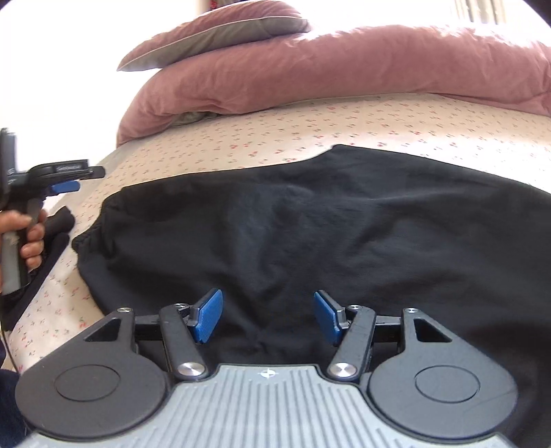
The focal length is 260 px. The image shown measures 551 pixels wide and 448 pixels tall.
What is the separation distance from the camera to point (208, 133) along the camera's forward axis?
56.1cm

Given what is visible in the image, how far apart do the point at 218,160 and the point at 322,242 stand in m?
0.293

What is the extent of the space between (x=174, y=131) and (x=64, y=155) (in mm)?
906

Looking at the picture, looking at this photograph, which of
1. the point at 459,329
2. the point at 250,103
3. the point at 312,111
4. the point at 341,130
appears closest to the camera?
the point at 459,329

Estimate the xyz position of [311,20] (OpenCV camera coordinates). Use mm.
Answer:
(119, -595, 514)

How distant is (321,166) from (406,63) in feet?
1.212

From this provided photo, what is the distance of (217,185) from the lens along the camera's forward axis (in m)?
0.323

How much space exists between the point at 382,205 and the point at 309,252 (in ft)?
0.261

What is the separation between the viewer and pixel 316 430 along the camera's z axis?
0.038 meters

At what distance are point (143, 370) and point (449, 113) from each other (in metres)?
0.564

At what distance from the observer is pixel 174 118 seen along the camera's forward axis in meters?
0.697

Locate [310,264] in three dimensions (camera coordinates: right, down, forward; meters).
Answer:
(0.032, 0.021, 0.198)

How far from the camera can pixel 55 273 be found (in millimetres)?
341

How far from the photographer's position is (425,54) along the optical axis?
0.358 metres

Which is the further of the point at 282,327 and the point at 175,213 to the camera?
the point at 175,213

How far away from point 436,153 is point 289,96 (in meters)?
0.367

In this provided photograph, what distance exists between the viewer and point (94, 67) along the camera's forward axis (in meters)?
1.022

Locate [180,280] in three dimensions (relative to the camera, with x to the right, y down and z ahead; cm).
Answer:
(-8.3, 4.1, 23.0)

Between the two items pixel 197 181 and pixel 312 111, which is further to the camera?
pixel 312 111

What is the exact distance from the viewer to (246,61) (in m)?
0.503

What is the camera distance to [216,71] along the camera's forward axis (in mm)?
538

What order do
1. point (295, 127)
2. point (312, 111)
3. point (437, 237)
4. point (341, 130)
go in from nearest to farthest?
point (437, 237)
point (341, 130)
point (295, 127)
point (312, 111)

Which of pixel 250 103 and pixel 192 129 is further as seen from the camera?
pixel 192 129
